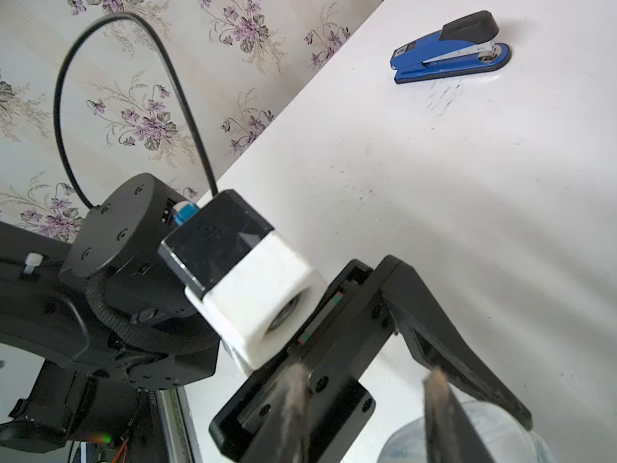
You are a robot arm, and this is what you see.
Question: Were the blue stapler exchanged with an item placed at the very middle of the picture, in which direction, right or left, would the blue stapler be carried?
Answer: left

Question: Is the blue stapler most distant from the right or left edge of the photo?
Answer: left

